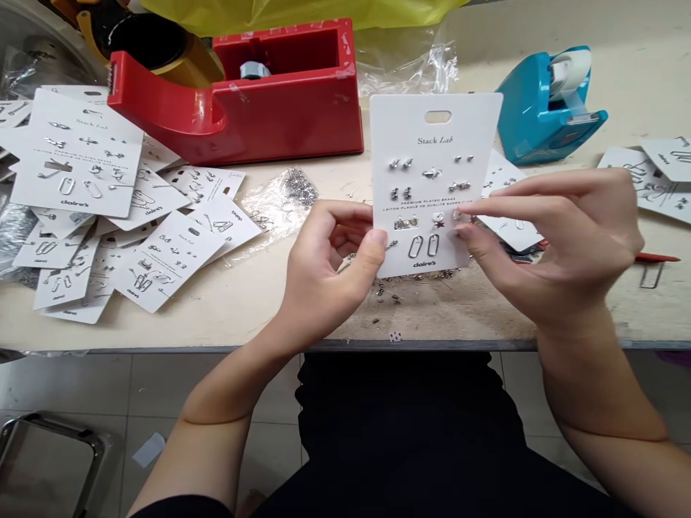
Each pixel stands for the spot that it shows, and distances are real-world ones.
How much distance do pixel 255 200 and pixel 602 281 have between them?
289 millimetres

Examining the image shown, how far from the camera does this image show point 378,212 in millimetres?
138

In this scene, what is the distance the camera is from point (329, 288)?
5.18 inches

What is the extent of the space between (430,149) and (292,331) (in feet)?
0.535

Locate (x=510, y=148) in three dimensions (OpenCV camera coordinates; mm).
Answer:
(169, -151, 233)

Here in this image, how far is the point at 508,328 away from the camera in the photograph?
0.219 metres

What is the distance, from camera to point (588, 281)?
0.111 meters

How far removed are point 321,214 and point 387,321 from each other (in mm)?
164

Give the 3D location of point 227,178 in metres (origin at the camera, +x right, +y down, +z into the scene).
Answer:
(-0.135, -0.122, 0.258)

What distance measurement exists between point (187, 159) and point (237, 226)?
131mm

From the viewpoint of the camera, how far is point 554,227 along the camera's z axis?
0.106 metres

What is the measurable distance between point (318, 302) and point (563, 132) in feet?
0.883

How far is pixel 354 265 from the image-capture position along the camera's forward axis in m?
0.134

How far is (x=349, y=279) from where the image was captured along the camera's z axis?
0.132 meters

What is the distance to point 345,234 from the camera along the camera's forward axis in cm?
17.2

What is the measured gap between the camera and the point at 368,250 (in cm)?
13.4

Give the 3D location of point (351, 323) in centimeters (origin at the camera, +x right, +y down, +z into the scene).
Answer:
(0.6, 8.8, 23.4)
